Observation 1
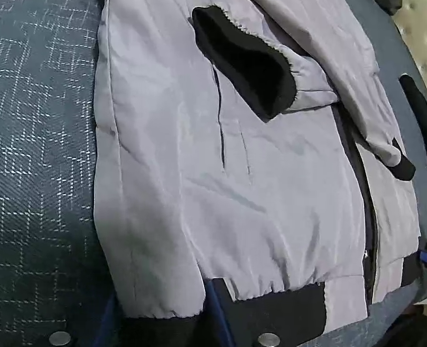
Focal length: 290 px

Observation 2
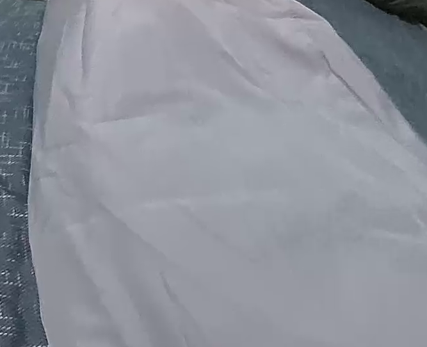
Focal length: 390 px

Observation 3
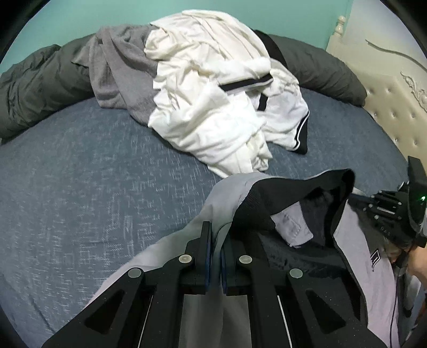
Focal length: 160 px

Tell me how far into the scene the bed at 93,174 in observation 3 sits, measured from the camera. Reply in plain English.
I'd say 194 mm.
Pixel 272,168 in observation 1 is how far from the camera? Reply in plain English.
171 mm or so.
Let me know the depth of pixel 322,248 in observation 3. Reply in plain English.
About 165 mm from the camera.
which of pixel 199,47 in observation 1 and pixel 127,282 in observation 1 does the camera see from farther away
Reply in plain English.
Pixel 199,47 in observation 1, I'd say.
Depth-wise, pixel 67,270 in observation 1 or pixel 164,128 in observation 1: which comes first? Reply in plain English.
pixel 67,270 in observation 1
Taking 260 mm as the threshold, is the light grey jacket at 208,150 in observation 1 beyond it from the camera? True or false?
false
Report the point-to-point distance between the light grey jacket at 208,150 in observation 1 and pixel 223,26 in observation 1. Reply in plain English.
Roughly 88 mm in a straight line.
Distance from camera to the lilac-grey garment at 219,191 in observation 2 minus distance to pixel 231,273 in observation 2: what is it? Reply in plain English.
The lilac-grey garment at 219,191 in observation 2 is 22 mm farther back.
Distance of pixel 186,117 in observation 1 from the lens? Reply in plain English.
Approximately 143 mm.
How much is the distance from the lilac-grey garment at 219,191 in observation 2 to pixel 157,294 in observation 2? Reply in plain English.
roughly 47 mm
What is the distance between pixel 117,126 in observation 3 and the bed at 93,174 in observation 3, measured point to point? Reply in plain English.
Looks like 112 mm.
